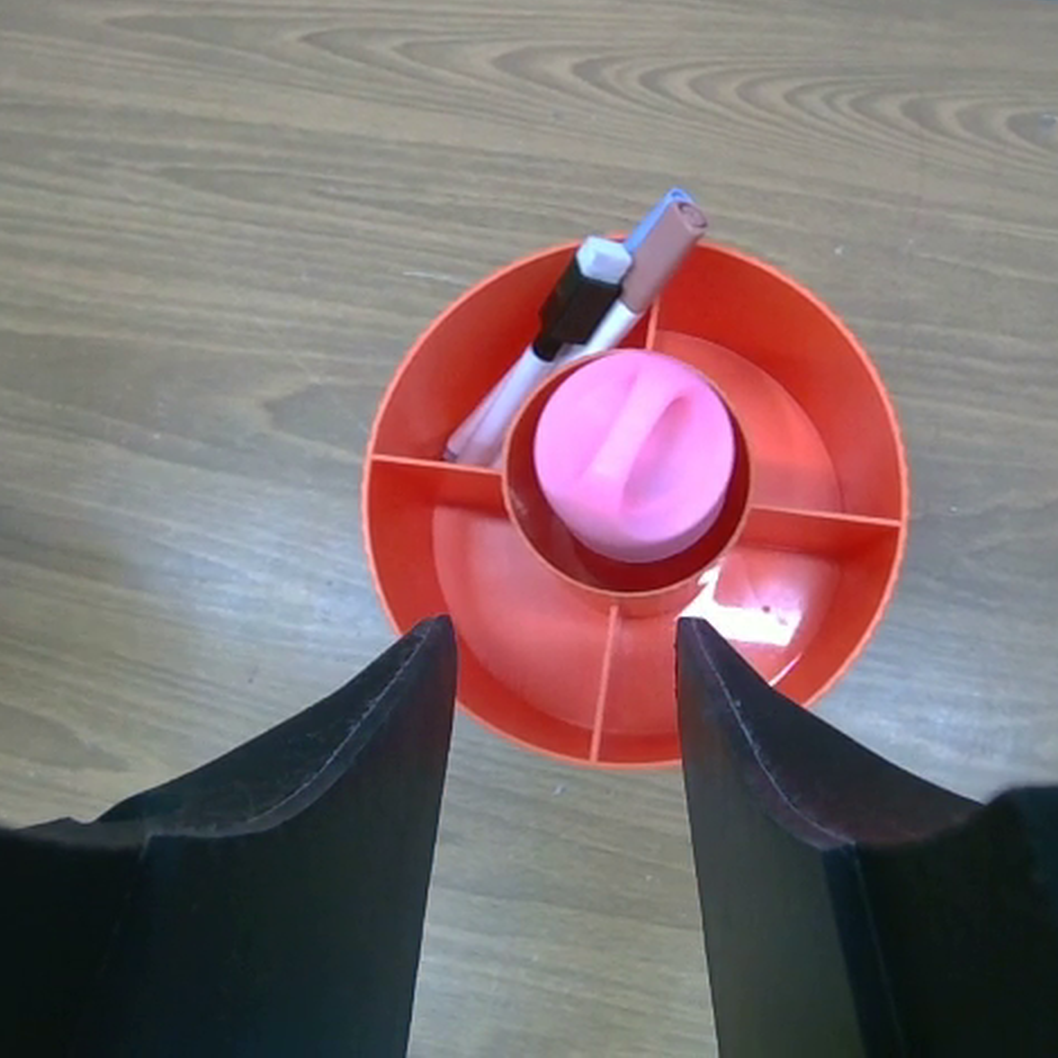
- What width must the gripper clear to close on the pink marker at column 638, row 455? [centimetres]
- 4.3 cm wide.
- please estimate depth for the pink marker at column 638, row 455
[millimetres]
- Approximately 177 mm.
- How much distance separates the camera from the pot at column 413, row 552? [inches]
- I'd estimate 10.6 in.
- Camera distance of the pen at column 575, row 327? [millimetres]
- The camera is 251 mm from the pen at column 575, row 327.
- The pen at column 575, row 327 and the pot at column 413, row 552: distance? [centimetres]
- I get 8.3 cm.
